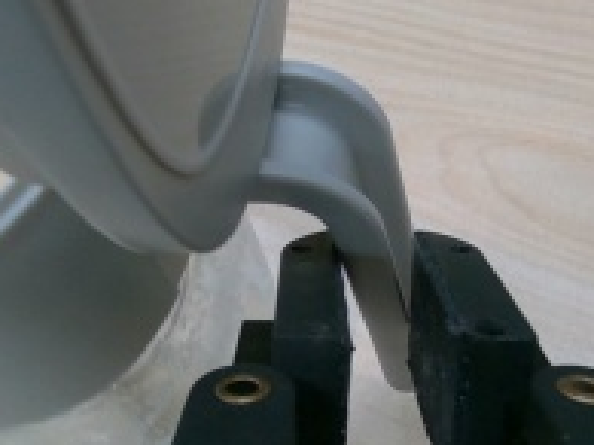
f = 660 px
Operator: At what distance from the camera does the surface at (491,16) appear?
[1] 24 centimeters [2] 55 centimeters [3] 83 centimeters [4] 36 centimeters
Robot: 1
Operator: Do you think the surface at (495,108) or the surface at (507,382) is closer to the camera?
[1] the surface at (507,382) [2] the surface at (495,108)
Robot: 1
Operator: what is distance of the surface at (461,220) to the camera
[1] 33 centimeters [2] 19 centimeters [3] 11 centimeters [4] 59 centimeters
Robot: 2
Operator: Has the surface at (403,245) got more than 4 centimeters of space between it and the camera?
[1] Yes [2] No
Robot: 1
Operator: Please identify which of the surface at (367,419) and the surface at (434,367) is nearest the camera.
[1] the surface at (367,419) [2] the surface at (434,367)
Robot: 2
